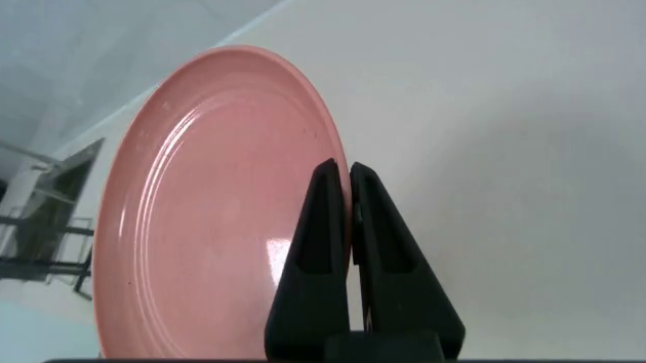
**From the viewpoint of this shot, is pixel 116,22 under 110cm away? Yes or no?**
Yes

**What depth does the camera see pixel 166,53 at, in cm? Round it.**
78cm

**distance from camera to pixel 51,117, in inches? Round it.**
40in

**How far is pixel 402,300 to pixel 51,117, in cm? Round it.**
131cm

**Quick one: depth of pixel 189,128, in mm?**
177mm

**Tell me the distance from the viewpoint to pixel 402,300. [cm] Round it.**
7cm

